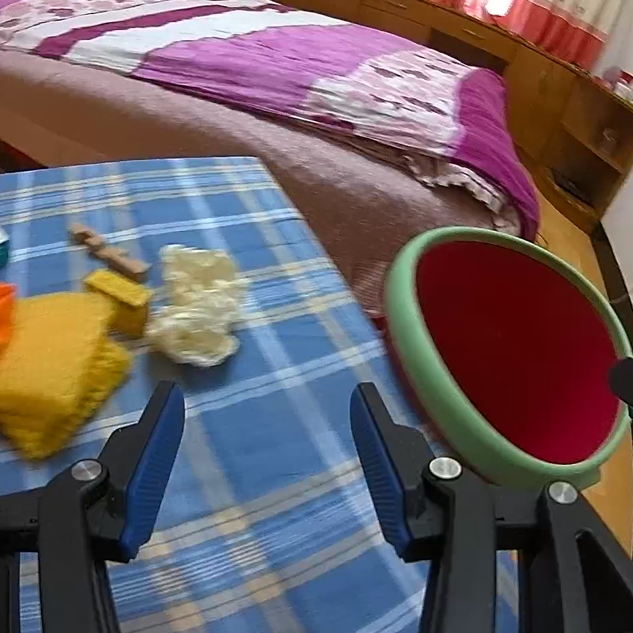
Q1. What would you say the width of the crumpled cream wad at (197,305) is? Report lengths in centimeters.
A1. roughly 4.4 centimeters

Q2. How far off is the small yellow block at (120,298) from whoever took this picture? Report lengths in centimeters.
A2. roughly 22.3 centimeters

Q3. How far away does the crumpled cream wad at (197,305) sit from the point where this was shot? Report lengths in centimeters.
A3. roughly 21.8 centimeters

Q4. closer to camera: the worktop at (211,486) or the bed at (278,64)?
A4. the worktop

